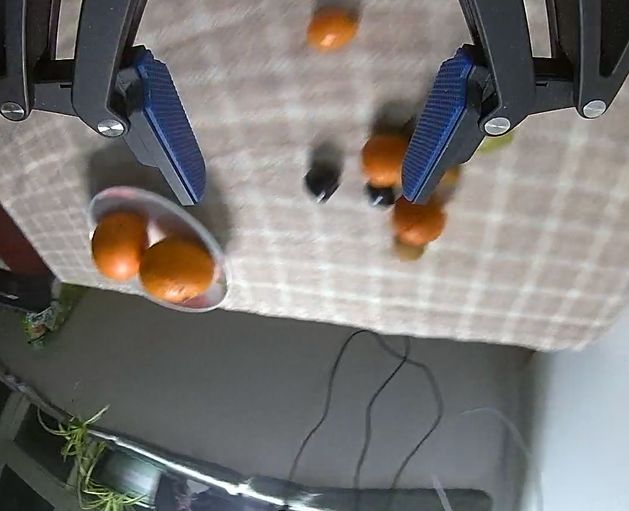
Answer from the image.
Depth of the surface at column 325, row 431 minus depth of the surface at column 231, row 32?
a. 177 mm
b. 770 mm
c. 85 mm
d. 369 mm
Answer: d.
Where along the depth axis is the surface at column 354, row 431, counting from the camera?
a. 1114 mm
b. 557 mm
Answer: b.
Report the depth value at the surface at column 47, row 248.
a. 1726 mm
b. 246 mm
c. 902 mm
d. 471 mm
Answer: d.
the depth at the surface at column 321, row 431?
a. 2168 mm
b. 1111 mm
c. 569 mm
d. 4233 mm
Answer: c.
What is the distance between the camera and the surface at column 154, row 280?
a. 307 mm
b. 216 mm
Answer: a.
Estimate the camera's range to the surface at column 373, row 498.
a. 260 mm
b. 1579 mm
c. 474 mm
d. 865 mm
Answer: c.
